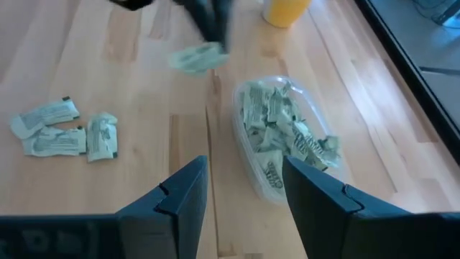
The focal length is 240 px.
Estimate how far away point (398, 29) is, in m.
2.243
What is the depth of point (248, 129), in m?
0.236
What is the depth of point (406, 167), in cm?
30.8
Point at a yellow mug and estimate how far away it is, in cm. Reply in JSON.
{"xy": [283, 11], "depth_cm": 37.5}
